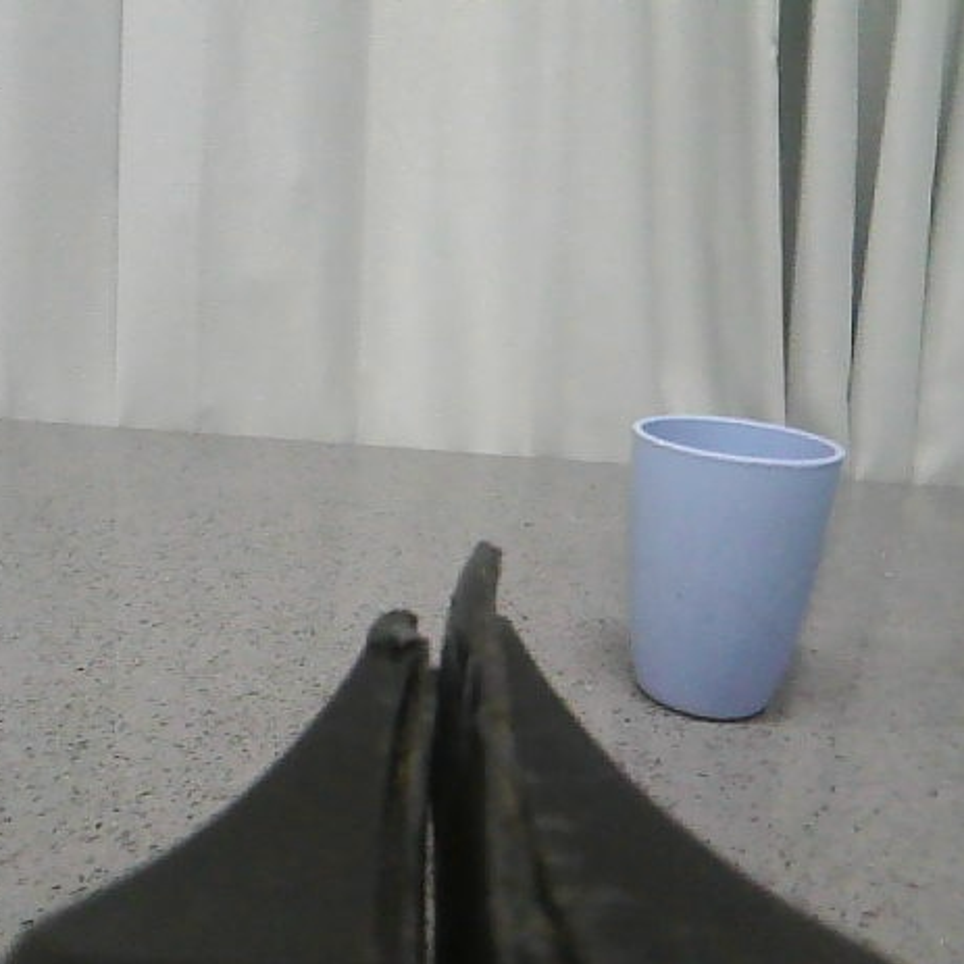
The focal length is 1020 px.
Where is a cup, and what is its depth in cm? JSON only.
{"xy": [731, 494], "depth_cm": 36.4}
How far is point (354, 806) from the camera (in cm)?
7.6
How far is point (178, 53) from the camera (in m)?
0.72
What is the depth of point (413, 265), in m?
0.77
